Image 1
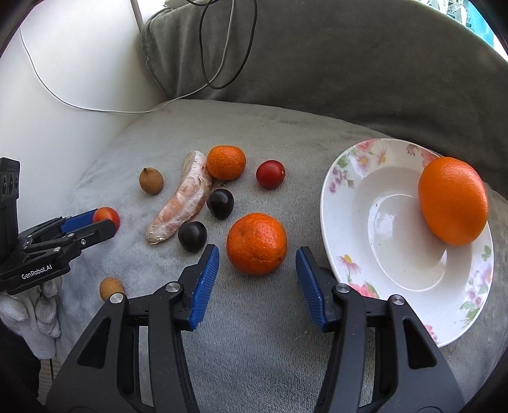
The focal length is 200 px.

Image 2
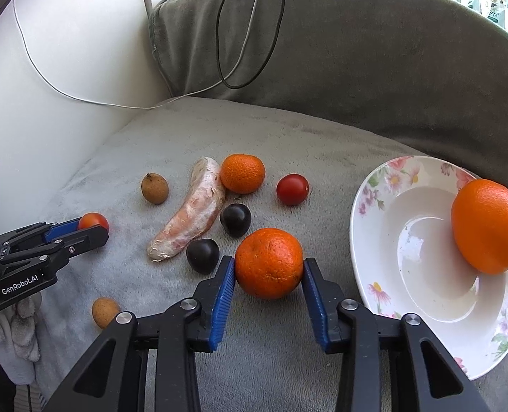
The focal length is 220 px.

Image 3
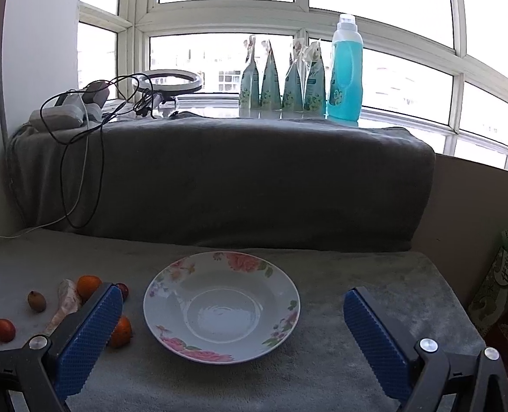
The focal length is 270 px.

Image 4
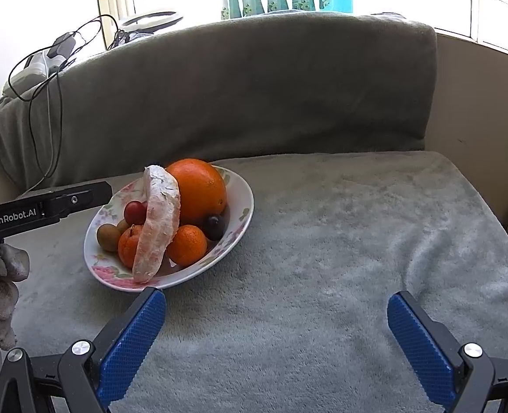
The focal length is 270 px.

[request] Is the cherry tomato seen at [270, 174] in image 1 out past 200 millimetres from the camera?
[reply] no
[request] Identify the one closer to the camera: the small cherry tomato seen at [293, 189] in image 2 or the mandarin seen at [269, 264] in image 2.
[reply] the mandarin
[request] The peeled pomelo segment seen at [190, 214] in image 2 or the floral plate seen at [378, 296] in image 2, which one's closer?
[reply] the floral plate
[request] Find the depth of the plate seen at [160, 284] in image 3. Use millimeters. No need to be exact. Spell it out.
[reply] three hundred eight millimetres
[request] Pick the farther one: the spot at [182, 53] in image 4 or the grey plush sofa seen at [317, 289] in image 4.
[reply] the spot at [182, 53] in image 4
